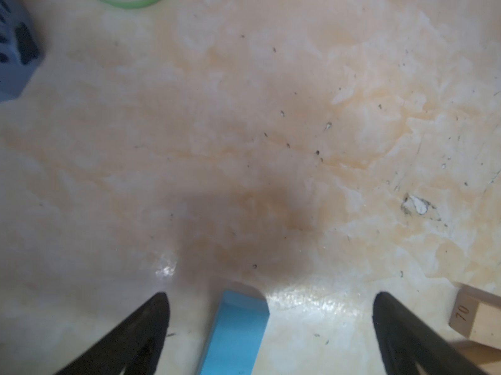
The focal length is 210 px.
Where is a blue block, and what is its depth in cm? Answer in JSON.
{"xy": [232, 347], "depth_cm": 11.9}
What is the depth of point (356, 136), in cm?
14.2
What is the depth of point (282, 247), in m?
0.14
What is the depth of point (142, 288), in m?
0.12
